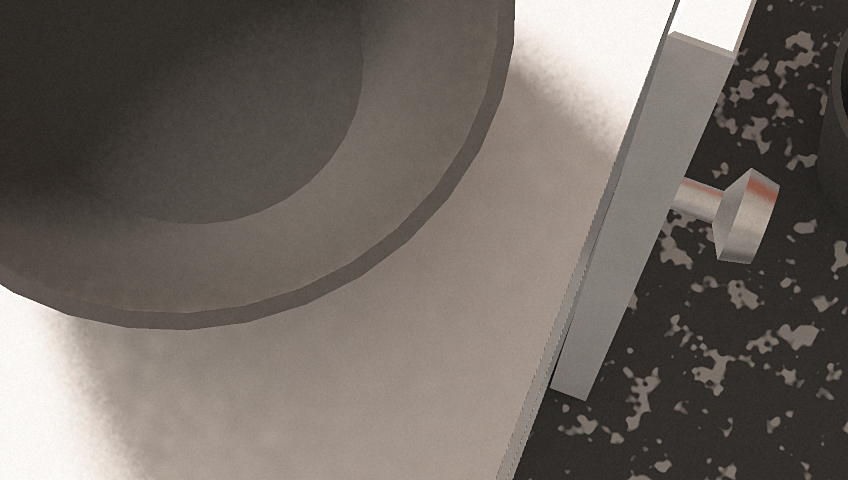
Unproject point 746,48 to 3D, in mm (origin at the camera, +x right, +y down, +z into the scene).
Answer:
(124, -73, 812)

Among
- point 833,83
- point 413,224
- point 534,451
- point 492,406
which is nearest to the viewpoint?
point 413,224

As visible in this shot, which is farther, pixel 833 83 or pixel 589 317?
pixel 833 83

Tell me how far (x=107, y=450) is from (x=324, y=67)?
0.084 m

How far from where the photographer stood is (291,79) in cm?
40.6

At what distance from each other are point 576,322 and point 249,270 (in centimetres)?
29.1

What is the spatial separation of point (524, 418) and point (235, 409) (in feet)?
0.641

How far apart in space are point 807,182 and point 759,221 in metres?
0.219

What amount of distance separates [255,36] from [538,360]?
0.272 ft

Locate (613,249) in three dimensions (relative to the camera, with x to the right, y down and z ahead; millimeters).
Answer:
(51, 3, 571)

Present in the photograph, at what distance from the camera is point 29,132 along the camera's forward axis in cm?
40.0

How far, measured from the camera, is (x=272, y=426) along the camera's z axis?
39.3 cm

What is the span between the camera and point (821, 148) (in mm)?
773

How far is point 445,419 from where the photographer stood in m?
0.393

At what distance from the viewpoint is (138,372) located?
395 millimetres

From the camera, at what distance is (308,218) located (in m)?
0.394

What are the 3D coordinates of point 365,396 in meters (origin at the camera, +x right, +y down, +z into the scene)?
(-0.011, 0.029, 0.394)

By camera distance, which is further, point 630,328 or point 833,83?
point 630,328

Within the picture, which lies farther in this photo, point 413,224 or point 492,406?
point 492,406

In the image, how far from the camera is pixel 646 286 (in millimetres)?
788

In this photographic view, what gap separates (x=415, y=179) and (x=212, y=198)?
1.67 inches

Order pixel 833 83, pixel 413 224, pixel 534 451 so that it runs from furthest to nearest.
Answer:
1. pixel 534 451
2. pixel 833 83
3. pixel 413 224

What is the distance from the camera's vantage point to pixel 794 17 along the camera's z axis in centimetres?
81.5
